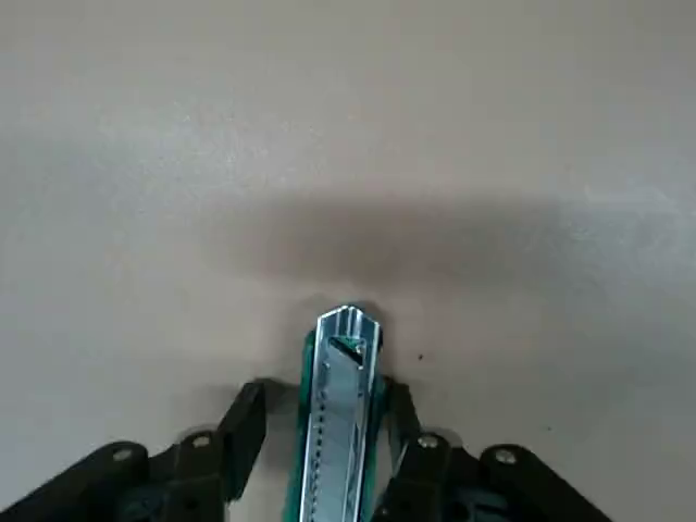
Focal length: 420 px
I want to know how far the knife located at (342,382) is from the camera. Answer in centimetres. around 14.3 cm
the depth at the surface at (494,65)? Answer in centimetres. around 14.0 cm
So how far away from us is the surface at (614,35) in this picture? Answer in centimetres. around 13.8 cm
